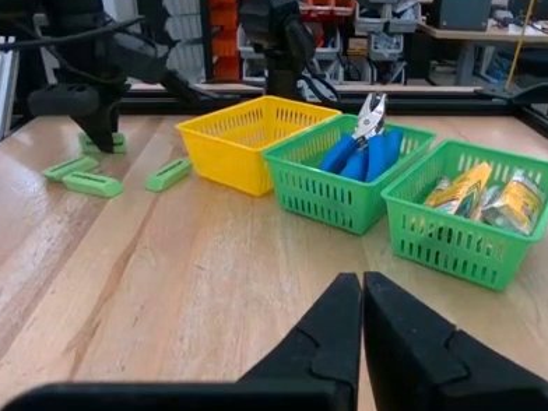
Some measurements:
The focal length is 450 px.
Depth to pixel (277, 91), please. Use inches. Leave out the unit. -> 26.0
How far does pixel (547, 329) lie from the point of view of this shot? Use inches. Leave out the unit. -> 11.1
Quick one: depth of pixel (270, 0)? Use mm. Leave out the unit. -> 585
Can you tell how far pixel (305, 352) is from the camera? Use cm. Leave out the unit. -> 6.6
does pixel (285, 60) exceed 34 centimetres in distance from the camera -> yes
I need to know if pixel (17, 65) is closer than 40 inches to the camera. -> yes
